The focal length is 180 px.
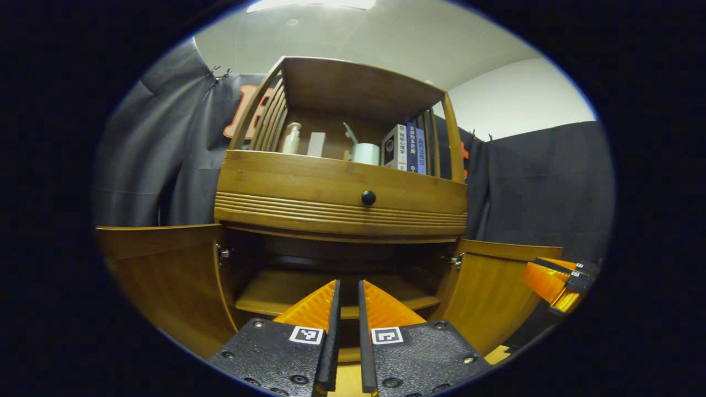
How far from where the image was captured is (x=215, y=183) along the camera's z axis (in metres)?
0.471
